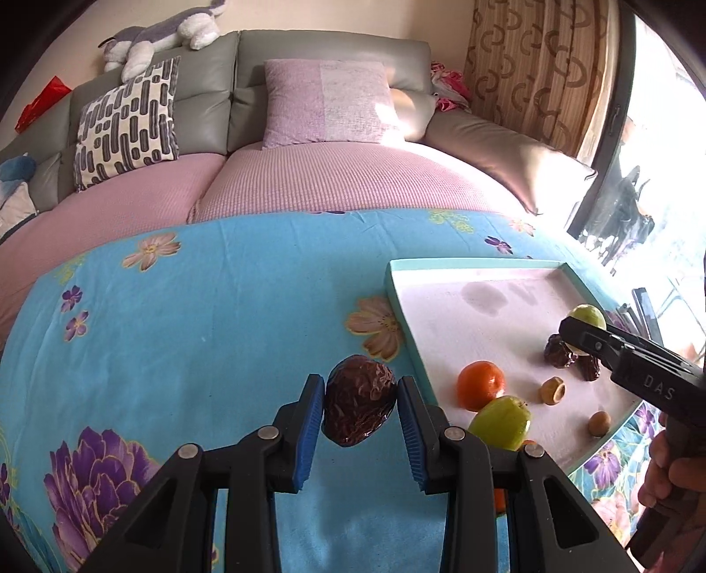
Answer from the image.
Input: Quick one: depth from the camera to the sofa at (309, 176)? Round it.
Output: 45 cm
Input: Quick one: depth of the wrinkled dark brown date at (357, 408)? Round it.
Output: 11 cm
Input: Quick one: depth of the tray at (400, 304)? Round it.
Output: 22 cm
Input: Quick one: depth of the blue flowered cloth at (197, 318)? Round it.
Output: 22 cm
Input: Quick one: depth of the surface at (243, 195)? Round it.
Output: 41 cm
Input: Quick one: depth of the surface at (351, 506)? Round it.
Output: 14 cm
